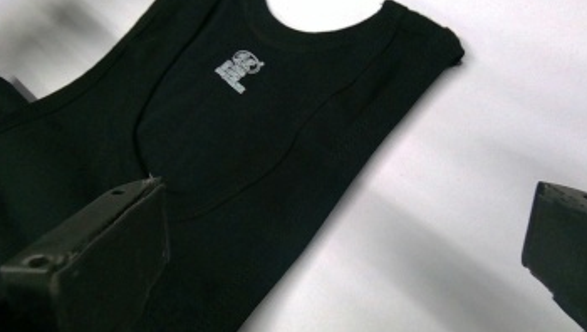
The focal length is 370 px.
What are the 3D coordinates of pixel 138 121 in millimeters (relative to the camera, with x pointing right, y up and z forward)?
(-97, 28, 232)

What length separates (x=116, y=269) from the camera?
0.230ft

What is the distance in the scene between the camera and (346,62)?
19.3cm

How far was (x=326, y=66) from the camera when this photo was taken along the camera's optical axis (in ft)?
0.643

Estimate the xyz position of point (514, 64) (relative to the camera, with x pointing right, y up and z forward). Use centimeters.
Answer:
(10.2, 4.7, 16.3)

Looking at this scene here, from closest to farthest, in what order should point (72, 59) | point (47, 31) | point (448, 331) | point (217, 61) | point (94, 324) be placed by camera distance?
point (94, 324)
point (448, 331)
point (217, 61)
point (72, 59)
point (47, 31)

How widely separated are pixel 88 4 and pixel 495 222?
1.146 feet

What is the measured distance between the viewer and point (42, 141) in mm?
256

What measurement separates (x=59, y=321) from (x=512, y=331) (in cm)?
13.8

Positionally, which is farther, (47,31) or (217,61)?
(47,31)

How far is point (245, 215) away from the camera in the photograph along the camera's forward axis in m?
0.179

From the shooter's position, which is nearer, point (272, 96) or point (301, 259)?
point (301, 259)

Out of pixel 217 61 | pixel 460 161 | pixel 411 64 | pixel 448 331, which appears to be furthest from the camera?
pixel 217 61

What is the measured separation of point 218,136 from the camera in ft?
0.669

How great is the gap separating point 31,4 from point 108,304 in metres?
0.401

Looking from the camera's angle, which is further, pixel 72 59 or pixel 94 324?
pixel 72 59

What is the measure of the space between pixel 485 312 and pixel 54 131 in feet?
0.912

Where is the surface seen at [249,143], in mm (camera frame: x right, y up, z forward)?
(-23, 12, 195)

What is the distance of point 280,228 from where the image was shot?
0.170 m

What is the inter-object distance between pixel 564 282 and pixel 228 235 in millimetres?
135

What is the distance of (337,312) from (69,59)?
11.08 inches

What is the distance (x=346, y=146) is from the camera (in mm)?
174

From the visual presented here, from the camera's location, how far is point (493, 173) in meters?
0.149
